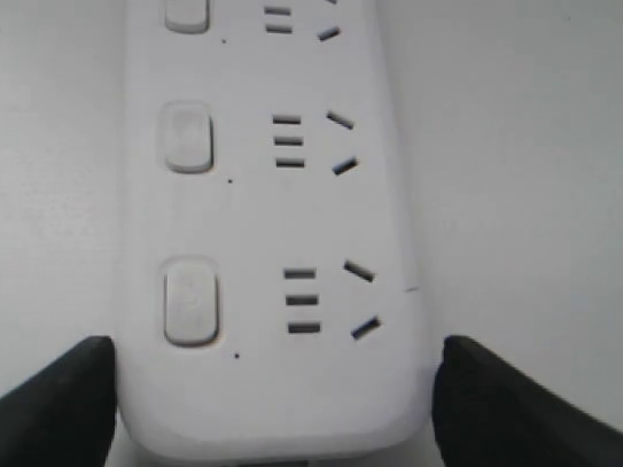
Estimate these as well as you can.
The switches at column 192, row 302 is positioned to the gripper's left.
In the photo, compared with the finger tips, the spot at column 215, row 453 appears lower.
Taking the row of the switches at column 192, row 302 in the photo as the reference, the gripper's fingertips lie below it.
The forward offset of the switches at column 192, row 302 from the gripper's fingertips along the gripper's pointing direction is 0.011 m.
